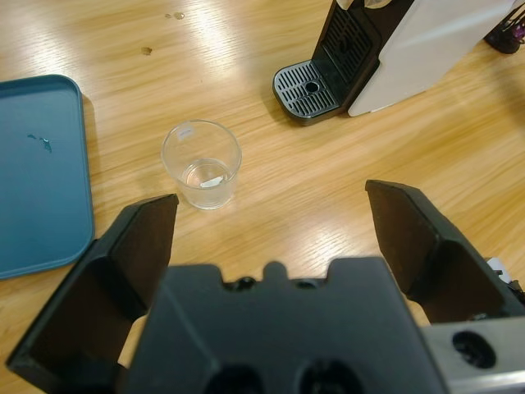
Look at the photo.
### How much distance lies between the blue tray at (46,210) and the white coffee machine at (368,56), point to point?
Estimated: 39.4cm.

